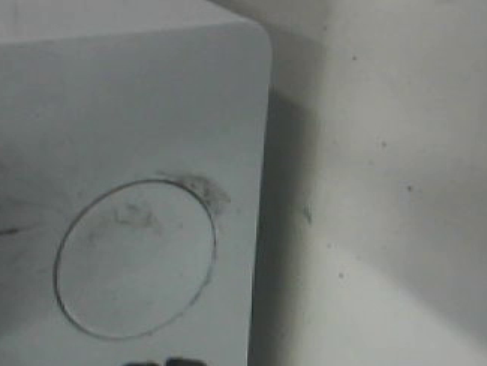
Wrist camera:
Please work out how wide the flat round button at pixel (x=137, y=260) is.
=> Somewhere near 3.6 cm.
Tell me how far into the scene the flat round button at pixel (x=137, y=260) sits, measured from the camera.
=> Estimated at 14.9 cm.
